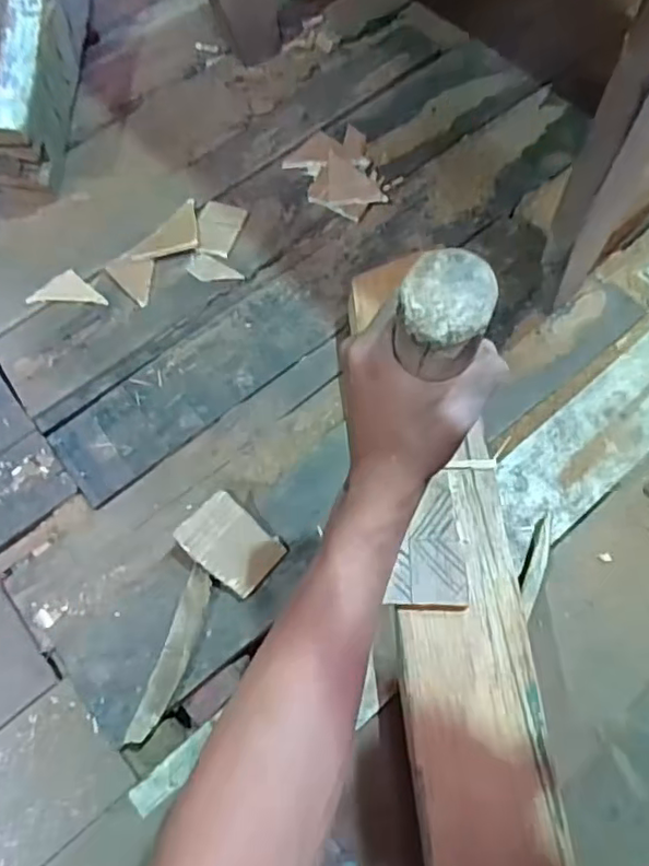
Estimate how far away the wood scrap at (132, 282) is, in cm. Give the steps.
Endpoints: (140, 259), (140, 307)
True size ≈ 5.3 cm
Size in the image = 307 - 259 = 48 px
Focal length ≈ 650 px
Distance from the camera = focal length × true size / size in the image = 650 × 5.3 / 48 = 71.8 cm
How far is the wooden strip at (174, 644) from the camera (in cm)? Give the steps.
Endpoints: (207, 573), (139, 744)
True size ≈ 15.7 cm
Size in the image = √((207 - 139)² + (744 - 573)²) = 184 px
Distance from the camera = focal length × true size / size in the image = 650 × 15.7 / 184 = 55.5 cm
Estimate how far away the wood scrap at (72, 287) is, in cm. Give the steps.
Endpoints: (26, 299), (108, 301)
True size ≈ 8.9 cm
Size in the image = √((108 - 26)² + (301 - 299)²) = 82 px
Distance from the camera = focal length × true size / size in the image = 650 × 8.9 / 82 = 70.5 cm
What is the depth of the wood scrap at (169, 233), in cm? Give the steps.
Endpoints: (130, 259), (194, 203)
True size ≈ 9.4 cm
Size in the image = √((194 - 130)² + (259 - 203)²) = 85 px
Distance from the camera = focal length × true size / size in the image = 650 × 9.4 / 85 = 71.9 cm
